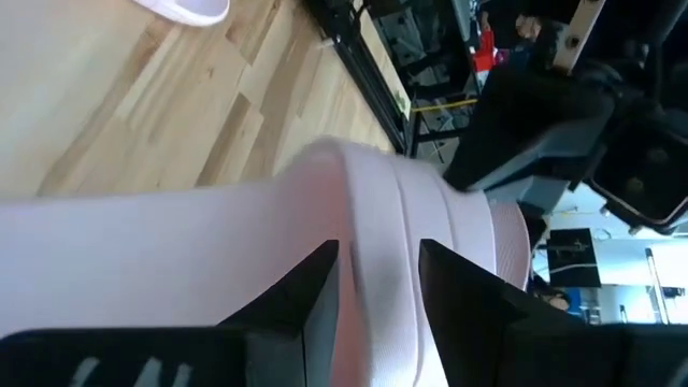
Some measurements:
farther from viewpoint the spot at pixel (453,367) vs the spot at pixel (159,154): The spot at pixel (159,154).
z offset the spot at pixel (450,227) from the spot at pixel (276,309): 84 mm.
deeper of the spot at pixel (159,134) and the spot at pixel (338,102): The spot at pixel (338,102).
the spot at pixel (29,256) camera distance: 213 mm.
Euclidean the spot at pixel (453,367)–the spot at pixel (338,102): 526 mm.
